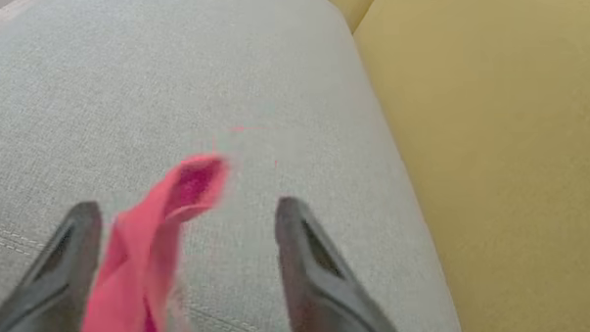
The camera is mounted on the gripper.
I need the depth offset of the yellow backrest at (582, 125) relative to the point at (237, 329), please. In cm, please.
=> The yellow backrest at (582, 125) sits 18.3 centimetres further back.
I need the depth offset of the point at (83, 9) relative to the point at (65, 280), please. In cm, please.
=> The point at (83, 9) sits 47.8 centimetres further back.
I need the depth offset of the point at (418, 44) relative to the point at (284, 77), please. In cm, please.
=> The point at (418, 44) sits 27.6 centimetres further back.
